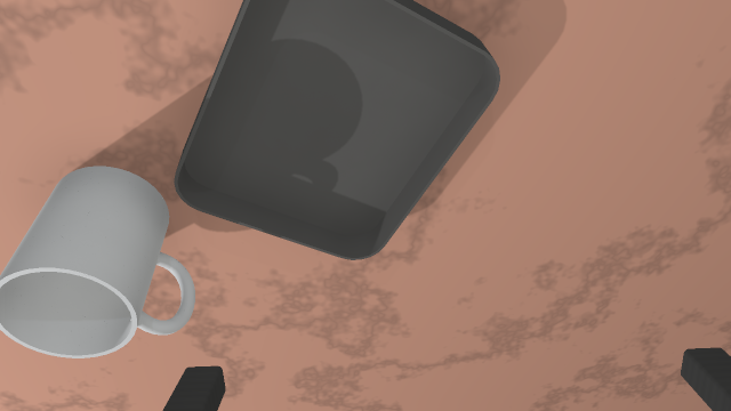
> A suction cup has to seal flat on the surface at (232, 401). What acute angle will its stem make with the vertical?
about 0°
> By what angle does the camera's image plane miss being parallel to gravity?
about 52°
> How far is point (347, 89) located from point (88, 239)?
about 7.2 inches
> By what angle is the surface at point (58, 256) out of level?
about 90°
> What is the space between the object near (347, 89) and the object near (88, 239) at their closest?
about 1.1 inches
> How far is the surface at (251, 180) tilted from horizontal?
about 0°
